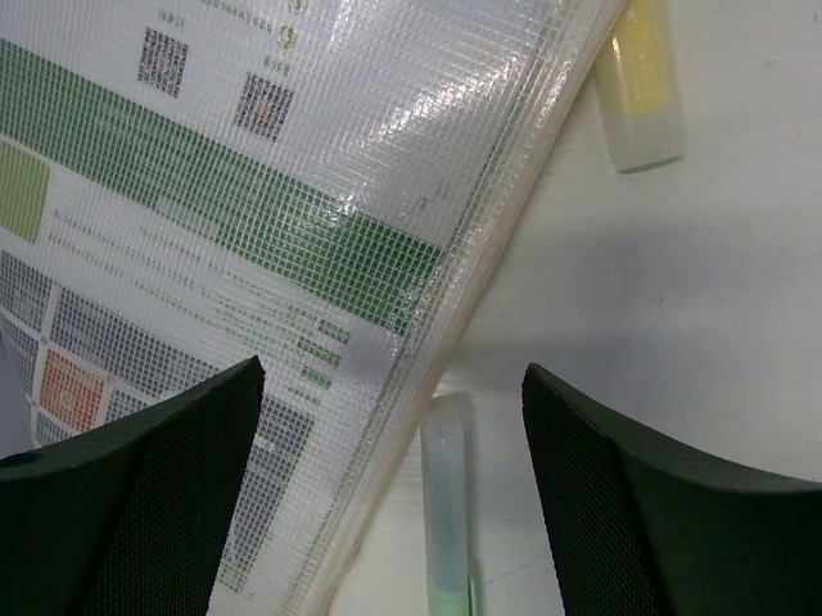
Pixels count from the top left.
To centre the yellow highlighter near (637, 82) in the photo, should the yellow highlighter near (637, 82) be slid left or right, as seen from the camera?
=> left
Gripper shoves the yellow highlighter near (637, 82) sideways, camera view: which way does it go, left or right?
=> right
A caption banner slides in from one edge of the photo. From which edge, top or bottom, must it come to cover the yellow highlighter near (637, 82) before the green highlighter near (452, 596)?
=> top
